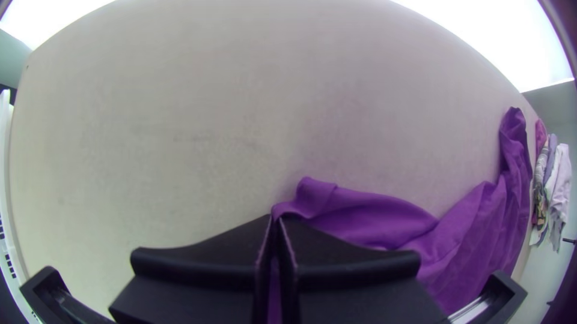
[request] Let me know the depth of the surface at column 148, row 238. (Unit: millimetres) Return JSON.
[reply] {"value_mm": 112}
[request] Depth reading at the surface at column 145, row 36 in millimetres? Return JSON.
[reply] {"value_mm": 111}
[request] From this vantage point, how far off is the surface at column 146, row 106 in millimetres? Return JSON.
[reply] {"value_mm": 112}
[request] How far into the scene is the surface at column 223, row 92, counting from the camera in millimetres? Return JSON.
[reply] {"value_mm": 116}
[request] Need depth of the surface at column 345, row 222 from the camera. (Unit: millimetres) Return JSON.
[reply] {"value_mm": 121}
